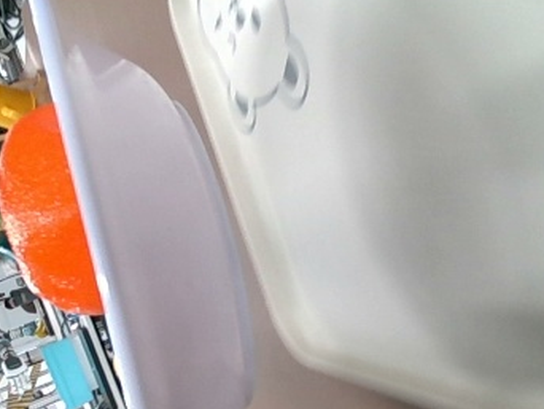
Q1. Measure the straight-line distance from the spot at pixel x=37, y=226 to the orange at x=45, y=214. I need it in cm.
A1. 0.4 cm

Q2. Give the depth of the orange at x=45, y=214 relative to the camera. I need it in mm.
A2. 167 mm

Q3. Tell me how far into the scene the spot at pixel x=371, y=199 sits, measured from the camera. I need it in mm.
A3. 306 mm

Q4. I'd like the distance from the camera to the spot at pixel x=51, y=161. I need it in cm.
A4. 17.5 cm

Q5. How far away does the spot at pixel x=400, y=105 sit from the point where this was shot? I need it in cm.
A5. 26.6 cm

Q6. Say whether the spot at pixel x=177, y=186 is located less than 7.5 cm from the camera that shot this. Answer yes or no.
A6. no

